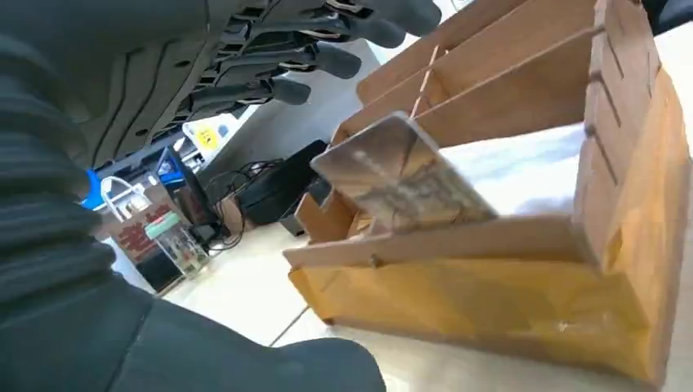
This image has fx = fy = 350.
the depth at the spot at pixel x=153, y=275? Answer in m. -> approximately 0.951 m
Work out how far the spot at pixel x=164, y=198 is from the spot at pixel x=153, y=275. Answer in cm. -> approximately 36.4 cm
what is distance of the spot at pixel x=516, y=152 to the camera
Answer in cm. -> approximately 15.6 cm
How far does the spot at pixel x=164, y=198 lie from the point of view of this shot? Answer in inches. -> approximately 48.2 in
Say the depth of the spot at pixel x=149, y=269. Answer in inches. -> approximately 37.4 in
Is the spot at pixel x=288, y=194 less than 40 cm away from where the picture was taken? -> no
